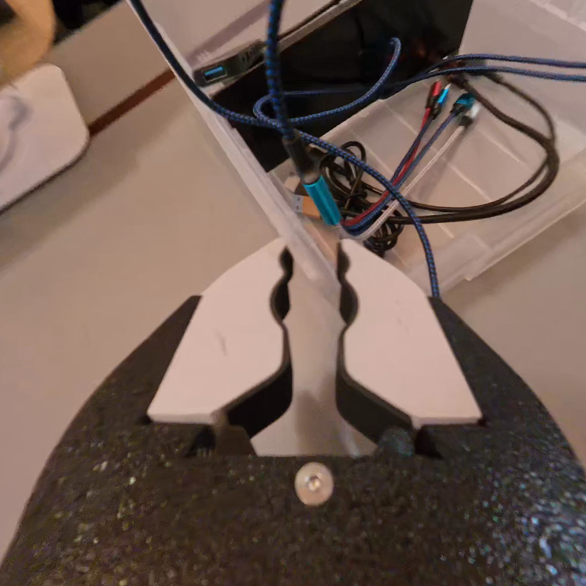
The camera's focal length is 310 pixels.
- Could you figure out which of point (446,100) and point (230,28) is farther away?
= point (230,28)
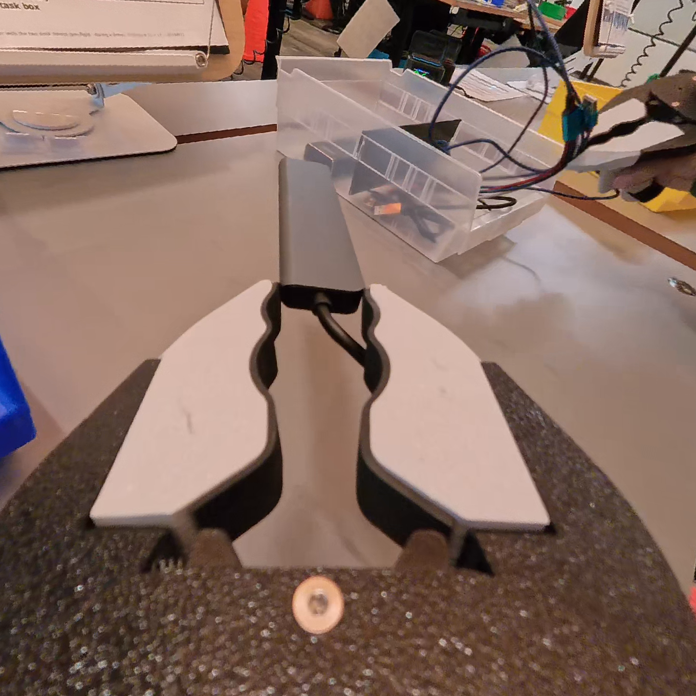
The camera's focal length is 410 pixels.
- Could you figure out which of point (364,214) and point (391,351) is farther away?
= point (364,214)
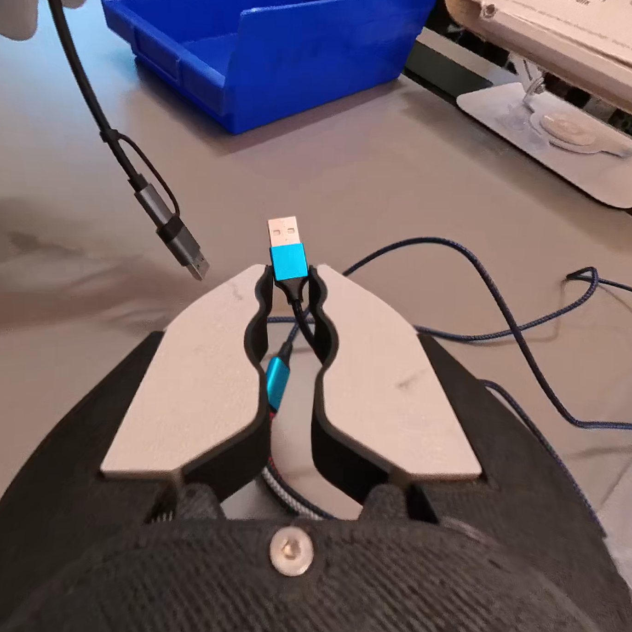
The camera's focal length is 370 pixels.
- Could you figure out which of point (420,232) and point (138,552) is farther away?
= point (420,232)
